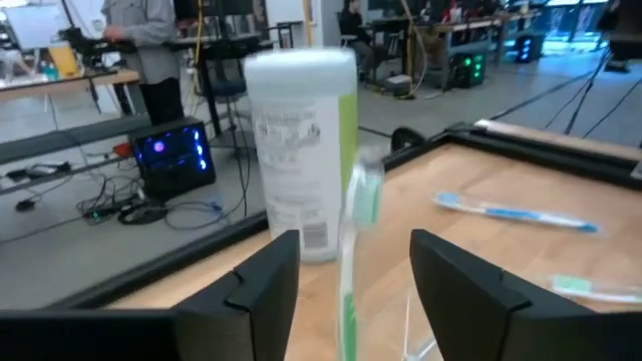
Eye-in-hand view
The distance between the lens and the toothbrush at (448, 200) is 44.1 cm.
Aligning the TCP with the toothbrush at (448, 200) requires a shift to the right.
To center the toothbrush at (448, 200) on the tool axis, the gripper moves 15.9 cm right and 11.6 cm down.
